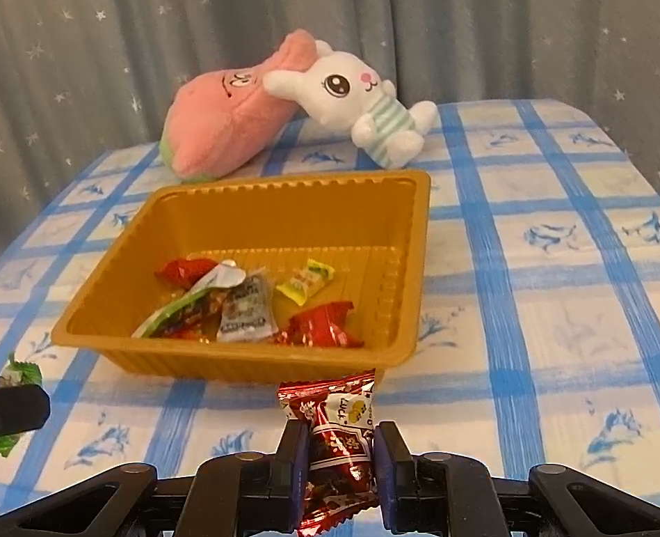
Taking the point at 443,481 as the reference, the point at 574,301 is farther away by 289 mm.
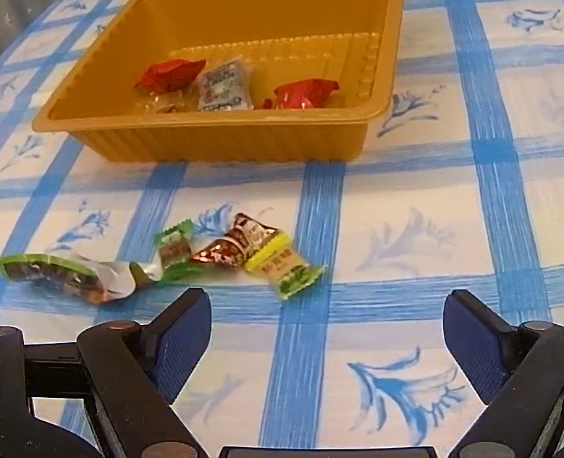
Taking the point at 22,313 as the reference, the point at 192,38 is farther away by 163 mm.
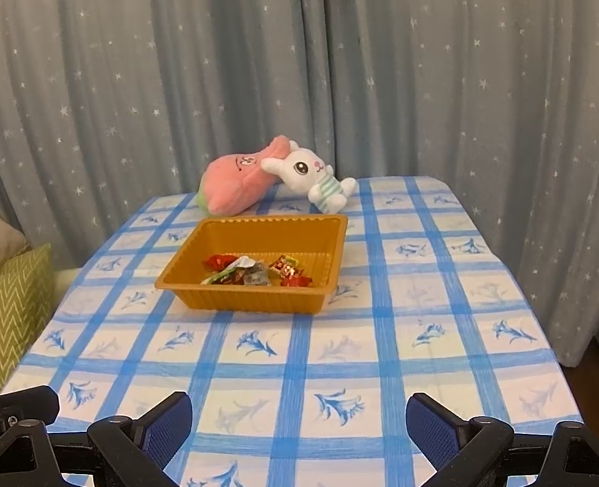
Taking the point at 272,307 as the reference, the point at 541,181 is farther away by 506 mm.
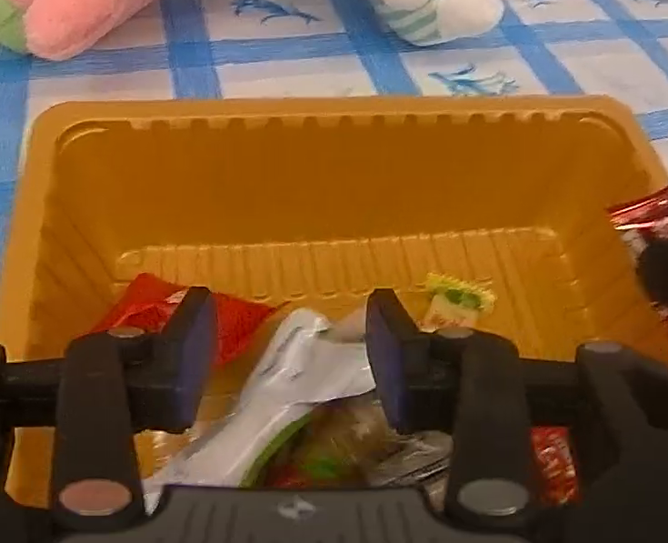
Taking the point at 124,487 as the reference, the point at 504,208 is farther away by 256 mm.
